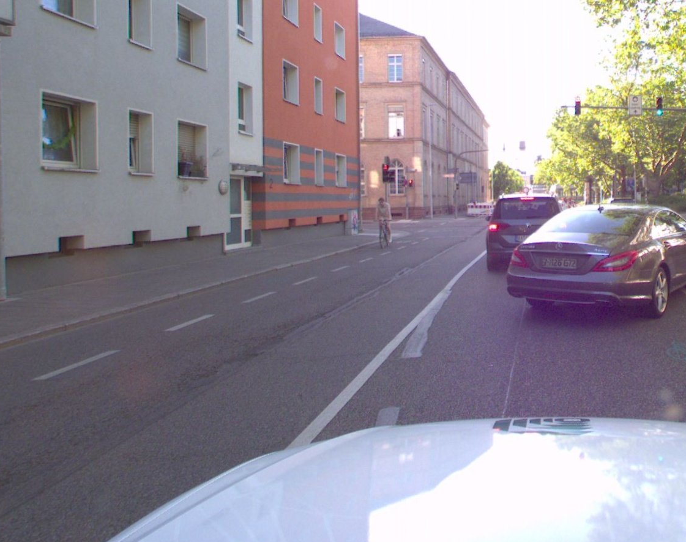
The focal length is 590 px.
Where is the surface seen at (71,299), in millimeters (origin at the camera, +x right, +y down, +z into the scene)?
(-4001, 343, 11366)

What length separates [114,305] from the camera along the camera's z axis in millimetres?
10886

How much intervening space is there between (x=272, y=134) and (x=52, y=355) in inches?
525

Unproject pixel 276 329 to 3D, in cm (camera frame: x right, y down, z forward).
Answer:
(-71, 69, 822)

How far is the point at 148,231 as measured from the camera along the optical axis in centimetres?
1487

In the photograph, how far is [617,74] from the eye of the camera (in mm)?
43797

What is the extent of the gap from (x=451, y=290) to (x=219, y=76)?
33.4 feet

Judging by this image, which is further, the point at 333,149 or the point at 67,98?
the point at 333,149

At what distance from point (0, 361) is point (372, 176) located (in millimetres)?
39162

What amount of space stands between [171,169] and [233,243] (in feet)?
13.2

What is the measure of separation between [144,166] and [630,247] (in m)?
11.4

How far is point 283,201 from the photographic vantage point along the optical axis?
20960 millimetres

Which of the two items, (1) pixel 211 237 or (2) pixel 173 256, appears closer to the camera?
(2) pixel 173 256

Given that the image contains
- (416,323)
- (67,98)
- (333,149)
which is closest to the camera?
(416,323)

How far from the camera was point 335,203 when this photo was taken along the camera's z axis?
25538mm

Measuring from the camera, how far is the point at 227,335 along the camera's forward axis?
26.4ft

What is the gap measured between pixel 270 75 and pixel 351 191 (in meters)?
8.49

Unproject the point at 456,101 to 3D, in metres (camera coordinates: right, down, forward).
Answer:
(11.40, -16.98, 59.11)

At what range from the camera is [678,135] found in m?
50.9

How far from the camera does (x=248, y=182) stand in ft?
65.1

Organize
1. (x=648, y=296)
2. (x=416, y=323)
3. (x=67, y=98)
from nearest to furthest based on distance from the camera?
(x=648, y=296) < (x=416, y=323) < (x=67, y=98)

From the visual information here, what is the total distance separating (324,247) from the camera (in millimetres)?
20494

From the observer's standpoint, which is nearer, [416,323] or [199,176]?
[416,323]
